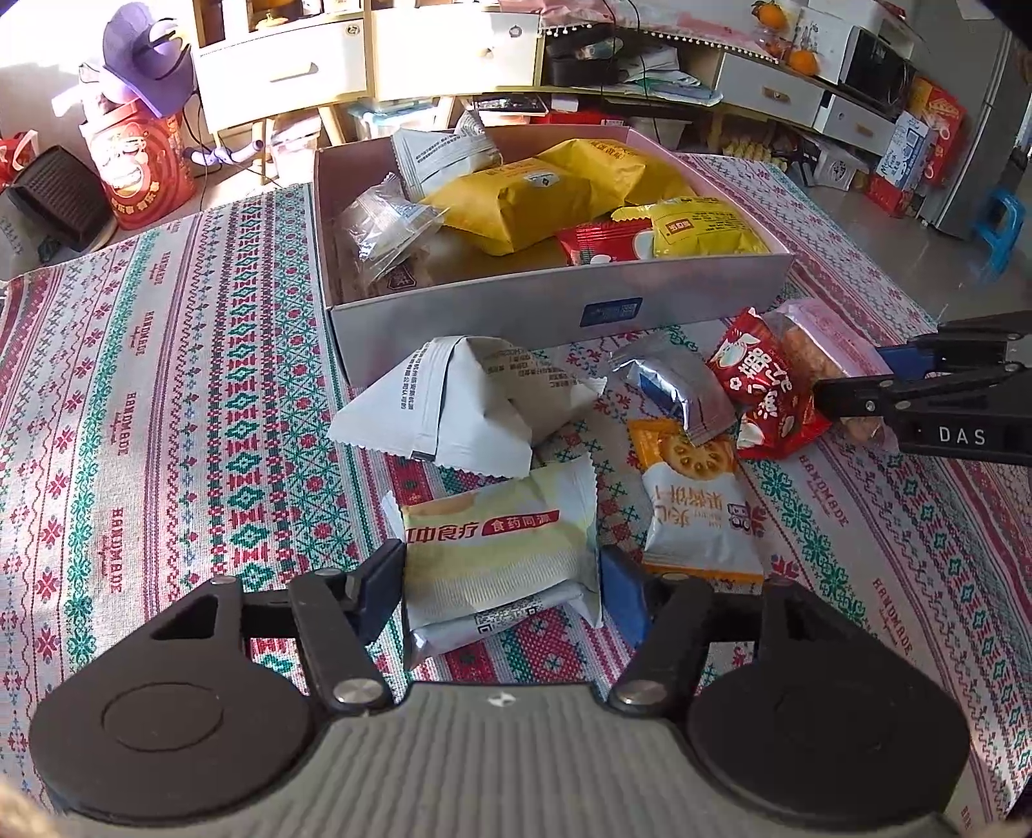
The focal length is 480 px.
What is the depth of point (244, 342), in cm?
22.4
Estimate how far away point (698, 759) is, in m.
0.04
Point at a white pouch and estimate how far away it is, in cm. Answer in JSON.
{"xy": [467, 403], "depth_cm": 15.3}
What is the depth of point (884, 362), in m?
0.18
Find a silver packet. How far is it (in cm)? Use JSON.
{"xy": [675, 380], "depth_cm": 19.5}
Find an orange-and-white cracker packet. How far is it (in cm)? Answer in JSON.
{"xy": [700, 530], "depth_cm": 16.0}
